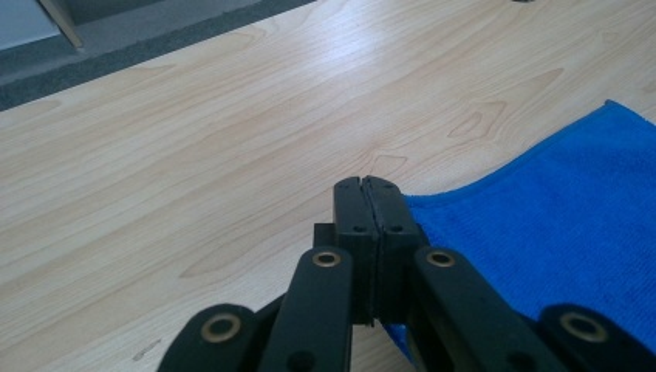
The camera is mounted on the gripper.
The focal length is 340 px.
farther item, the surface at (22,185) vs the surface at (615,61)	the surface at (615,61)
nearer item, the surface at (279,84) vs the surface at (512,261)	the surface at (512,261)
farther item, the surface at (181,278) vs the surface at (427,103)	the surface at (427,103)
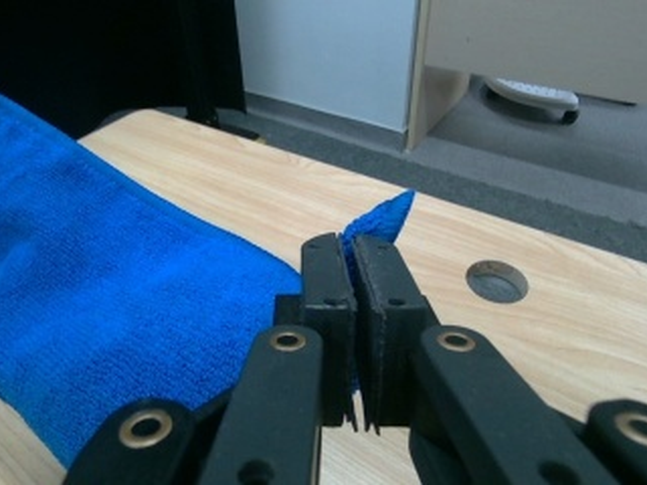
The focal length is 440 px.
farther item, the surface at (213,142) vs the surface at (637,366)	the surface at (213,142)
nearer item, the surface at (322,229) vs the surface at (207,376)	the surface at (207,376)
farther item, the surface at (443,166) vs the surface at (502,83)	the surface at (502,83)
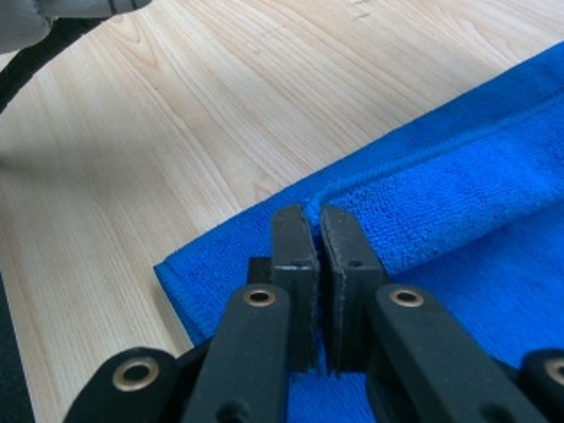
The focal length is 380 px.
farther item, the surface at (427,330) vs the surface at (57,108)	the surface at (57,108)
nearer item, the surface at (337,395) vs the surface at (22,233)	the surface at (337,395)
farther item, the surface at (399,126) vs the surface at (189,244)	the surface at (399,126)
